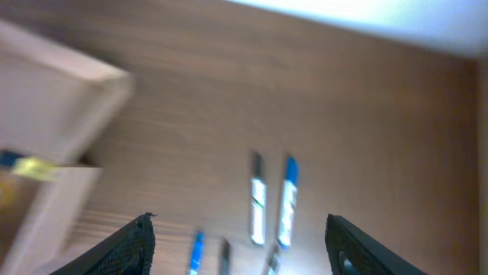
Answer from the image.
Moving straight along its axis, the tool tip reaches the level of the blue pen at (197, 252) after 198mm.
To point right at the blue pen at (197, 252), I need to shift 70mm left and 247mm down.
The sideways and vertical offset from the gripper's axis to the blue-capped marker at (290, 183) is 80mm right and 171mm down.
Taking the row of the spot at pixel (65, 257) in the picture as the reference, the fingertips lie above it.
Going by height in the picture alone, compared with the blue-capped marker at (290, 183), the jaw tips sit lower.
